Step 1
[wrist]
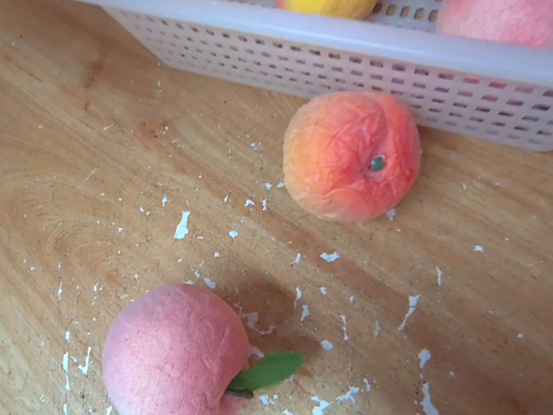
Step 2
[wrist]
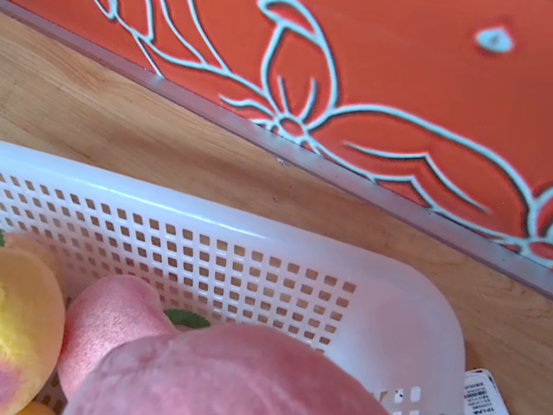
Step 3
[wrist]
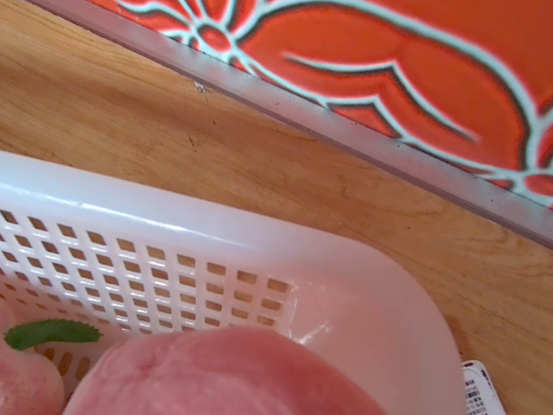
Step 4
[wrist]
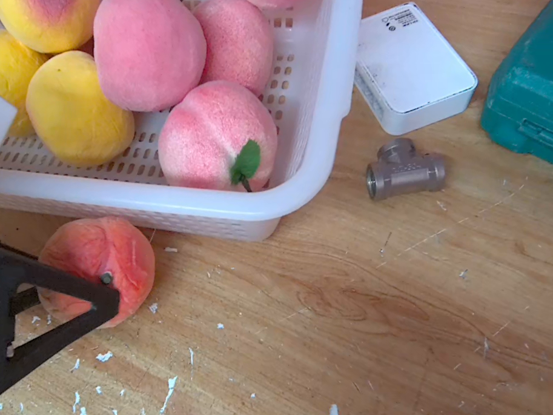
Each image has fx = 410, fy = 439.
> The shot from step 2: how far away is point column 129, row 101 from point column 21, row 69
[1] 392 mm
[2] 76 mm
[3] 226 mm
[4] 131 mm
[4] 131 mm
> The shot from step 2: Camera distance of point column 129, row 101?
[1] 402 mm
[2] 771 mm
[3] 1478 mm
[1] 402 mm
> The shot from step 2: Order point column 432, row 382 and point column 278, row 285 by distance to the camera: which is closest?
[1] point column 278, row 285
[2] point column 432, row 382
[2] point column 432, row 382
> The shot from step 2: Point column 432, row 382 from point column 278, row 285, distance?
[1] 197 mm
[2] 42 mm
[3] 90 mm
[3] 90 mm
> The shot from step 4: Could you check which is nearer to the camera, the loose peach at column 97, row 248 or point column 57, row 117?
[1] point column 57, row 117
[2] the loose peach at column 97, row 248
[2] the loose peach at column 97, row 248
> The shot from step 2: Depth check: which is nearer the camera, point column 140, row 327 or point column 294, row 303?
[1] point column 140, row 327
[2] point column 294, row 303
[1] point column 140, row 327
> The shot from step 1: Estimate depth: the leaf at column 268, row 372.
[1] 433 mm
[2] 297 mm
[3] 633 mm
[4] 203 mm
[4] 203 mm
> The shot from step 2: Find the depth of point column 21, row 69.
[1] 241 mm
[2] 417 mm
[2] 417 mm
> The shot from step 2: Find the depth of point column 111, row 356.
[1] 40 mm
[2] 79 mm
[2] 79 mm
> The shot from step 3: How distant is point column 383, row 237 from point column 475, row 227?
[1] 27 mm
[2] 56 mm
[2] 56 mm
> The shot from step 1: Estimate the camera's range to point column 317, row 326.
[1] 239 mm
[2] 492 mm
[1] 239 mm
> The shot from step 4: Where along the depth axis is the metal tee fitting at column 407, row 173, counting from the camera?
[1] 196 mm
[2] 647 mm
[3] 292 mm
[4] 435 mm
[3] 292 mm
